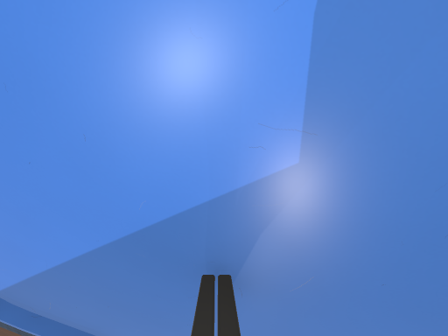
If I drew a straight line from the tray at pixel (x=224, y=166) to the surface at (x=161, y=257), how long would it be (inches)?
1.9 inches
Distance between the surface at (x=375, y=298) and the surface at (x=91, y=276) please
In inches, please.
Around 4.2 inches, point to point.
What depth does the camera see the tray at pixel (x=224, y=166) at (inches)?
Estimated at 2.6 inches.
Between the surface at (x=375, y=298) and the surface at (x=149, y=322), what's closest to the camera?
Looks like the surface at (x=375, y=298).
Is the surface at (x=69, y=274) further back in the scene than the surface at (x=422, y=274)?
yes
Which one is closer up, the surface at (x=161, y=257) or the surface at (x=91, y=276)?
The nearer one is the surface at (x=161, y=257).
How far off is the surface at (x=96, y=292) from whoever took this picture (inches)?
5.1 inches from the camera.
